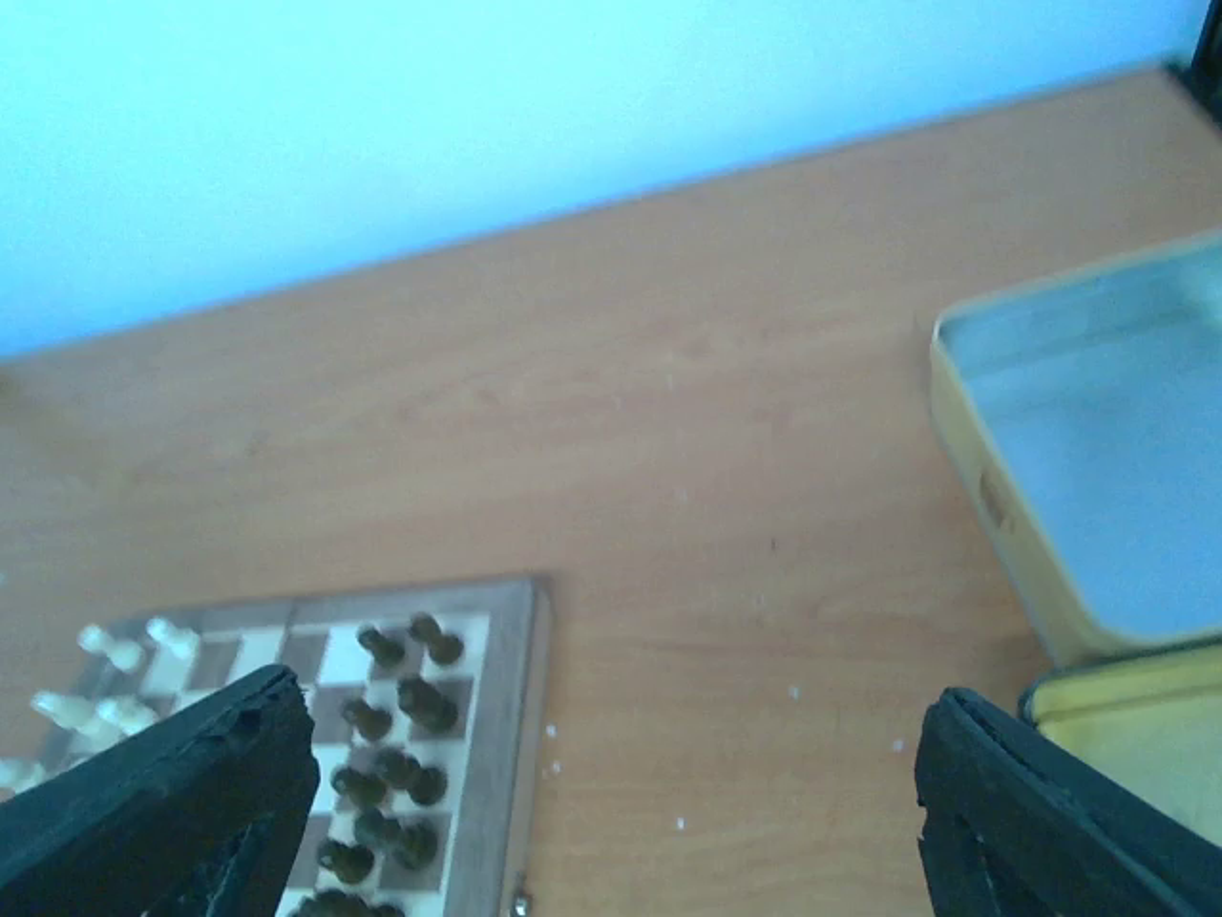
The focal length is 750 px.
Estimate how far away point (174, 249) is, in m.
0.693
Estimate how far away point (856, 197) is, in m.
0.530
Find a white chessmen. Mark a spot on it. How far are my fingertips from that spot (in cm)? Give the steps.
Where the fingertips would meet: pixel (621, 709), depth ~ 9.6 cm
White chessmen: pixel (125, 654), depth ~ 42.1 cm
Ahead = object depth - fingertip depth = 42.1 - 9.6 = 32.5 cm
Right of the fingertips ~ -27.8 cm
Down from the fingertips ~ 8.1 cm
Total distance = sqrt(ahead**2 + right**2 + down**2) = sqrt(32.5**2 + (-27.8)**2 + 8.1**2) = 43.5 cm
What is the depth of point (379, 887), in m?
0.311
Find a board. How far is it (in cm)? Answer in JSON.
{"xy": [485, 755], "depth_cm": 33.4}
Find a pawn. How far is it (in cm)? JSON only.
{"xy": [371, 721], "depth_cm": 34.4}
